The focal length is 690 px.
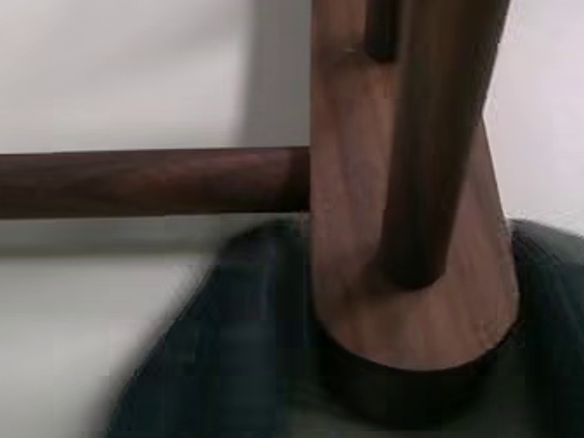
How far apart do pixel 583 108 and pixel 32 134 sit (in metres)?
0.095

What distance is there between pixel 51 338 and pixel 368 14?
6.2cm

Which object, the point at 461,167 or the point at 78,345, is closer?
the point at 461,167

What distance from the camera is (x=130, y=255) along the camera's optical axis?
0.103 meters

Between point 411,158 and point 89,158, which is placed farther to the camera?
point 89,158

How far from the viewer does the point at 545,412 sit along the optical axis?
0.081 meters

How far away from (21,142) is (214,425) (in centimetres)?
7.6

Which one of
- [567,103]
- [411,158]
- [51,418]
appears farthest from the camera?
[567,103]

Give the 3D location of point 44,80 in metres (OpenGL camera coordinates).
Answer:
(-0.045, 0.026, -0.127)

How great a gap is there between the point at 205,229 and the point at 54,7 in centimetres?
6.6

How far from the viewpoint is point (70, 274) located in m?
0.102

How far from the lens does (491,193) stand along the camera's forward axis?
84 mm

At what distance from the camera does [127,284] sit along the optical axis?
10.1cm

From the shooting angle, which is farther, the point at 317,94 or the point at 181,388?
the point at 317,94

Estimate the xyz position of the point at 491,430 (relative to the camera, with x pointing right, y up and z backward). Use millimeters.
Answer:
(25, -27, -86)

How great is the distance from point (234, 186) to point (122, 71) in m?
0.049

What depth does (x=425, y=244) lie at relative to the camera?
0.234 feet

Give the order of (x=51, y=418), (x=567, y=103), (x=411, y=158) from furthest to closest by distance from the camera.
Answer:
(x=567, y=103), (x=51, y=418), (x=411, y=158)

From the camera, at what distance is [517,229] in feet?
0.291

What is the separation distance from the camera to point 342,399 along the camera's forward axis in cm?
8.5

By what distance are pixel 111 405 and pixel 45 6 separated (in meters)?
0.088

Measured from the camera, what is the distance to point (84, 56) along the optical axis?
0.427 feet

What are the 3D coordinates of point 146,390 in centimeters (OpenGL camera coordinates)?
(-1.4, -1.6, -6.6)
